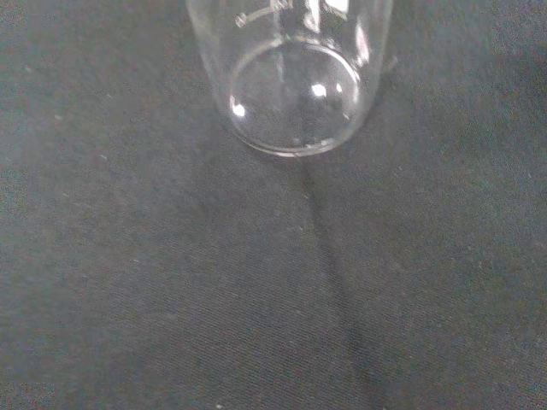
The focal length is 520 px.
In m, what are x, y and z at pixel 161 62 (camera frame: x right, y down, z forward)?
(-0.052, -0.065, 0.239)

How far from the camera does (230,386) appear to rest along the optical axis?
175 millimetres

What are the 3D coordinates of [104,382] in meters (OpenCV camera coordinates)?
(-0.058, 0.060, 0.178)

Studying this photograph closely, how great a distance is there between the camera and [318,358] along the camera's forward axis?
176mm

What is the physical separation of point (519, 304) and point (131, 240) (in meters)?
0.14

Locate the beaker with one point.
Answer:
(290, 93)

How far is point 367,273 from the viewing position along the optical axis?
0.615ft

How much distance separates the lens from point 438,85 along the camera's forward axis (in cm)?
22.0

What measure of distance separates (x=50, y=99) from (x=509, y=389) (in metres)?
0.21

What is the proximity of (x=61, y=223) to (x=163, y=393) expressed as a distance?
8.0cm

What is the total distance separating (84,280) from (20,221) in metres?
0.04

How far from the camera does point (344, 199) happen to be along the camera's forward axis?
0.659 feet

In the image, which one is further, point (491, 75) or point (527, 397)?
point (491, 75)

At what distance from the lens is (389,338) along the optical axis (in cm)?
17.7

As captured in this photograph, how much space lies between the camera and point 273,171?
0.21m

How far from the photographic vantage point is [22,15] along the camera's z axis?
0.26 metres

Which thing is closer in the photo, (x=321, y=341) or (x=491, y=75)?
(x=321, y=341)
